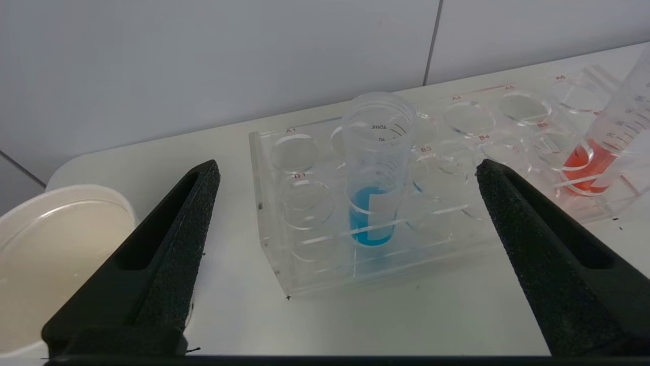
| distance the blue tube seen at (374, 214) to the white bowl seen at (56, 249) | 18 centimeters. |
| the blue tube seen at (374, 214) - width | 3 centimeters. |
